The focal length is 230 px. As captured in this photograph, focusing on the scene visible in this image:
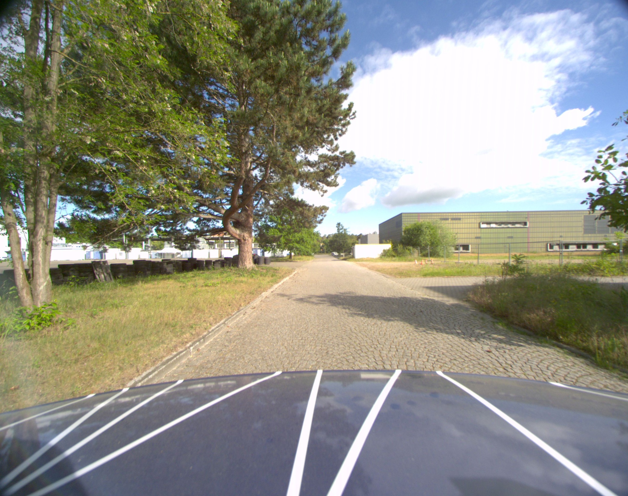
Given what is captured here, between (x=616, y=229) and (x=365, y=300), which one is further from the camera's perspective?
(x=365, y=300)

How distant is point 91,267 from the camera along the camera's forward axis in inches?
431

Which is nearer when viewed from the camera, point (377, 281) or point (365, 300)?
point (365, 300)

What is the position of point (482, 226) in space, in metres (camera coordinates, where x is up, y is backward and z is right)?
(4.99, -52.59, 39.06)

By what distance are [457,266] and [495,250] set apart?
142 feet

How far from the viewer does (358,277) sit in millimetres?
14598

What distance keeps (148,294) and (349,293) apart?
6.99 meters

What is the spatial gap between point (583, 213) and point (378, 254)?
120 feet

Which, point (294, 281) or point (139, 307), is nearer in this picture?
point (139, 307)

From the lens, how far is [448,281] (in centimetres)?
1177

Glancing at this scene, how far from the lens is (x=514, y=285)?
291 inches

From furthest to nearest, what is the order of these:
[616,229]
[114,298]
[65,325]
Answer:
[114,298], [65,325], [616,229]

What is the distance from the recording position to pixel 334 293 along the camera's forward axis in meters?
9.14

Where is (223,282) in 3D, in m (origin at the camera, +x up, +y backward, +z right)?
(-1.55, -10.54, -4.05)

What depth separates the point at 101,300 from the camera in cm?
680

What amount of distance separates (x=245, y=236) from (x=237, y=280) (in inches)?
174

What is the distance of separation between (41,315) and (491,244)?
6683cm

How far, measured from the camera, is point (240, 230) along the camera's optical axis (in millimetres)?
15485

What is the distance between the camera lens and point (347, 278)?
1415 centimetres

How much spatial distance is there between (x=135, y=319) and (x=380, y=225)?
75544 mm

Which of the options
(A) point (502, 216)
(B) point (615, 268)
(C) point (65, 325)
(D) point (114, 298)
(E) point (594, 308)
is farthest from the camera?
(A) point (502, 216)

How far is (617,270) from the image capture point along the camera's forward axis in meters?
12.8

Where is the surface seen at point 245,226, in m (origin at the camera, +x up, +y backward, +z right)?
(1.42, -15.47, -4.50)
